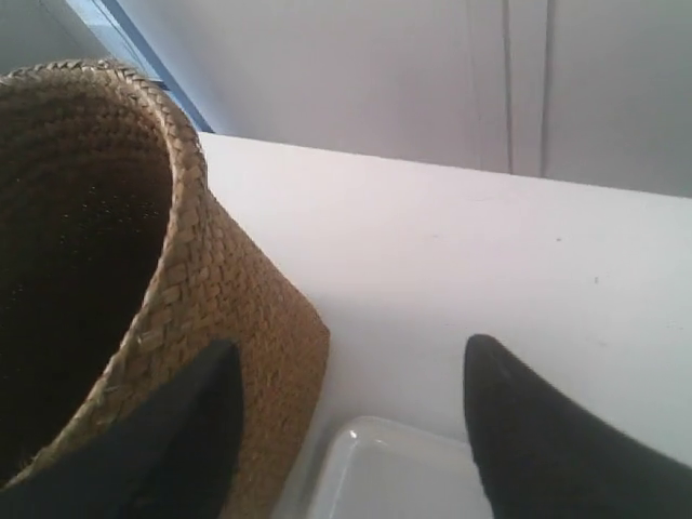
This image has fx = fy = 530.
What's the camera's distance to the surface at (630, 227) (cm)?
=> About 39.9 cm.
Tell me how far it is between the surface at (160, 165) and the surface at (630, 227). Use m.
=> Straight line: 0.335 m.
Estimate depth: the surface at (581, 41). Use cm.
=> Roughly 74.6 cm from the viewpoint.
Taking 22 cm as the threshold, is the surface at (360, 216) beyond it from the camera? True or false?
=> True
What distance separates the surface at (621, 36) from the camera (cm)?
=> Around 70.9 cm.
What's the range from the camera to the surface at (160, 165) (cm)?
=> About 32.9 cm.
